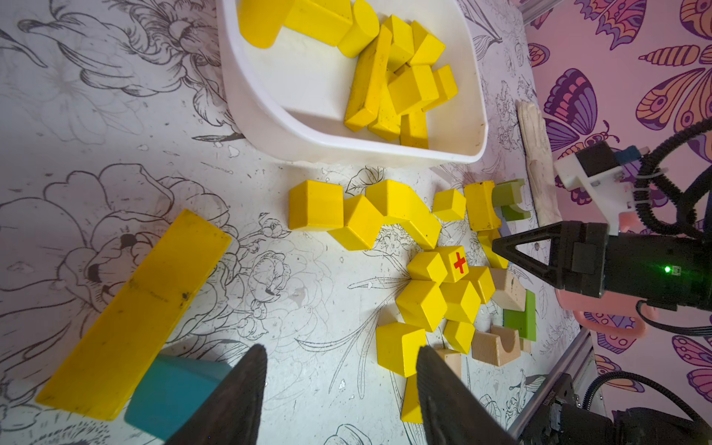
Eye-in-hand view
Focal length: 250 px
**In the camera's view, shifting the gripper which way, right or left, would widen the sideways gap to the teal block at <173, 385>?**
Right.

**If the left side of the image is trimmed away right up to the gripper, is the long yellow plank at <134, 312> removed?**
Yes.

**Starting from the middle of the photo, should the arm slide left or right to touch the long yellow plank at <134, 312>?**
Left.

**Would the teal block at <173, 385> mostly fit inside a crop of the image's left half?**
Yes.

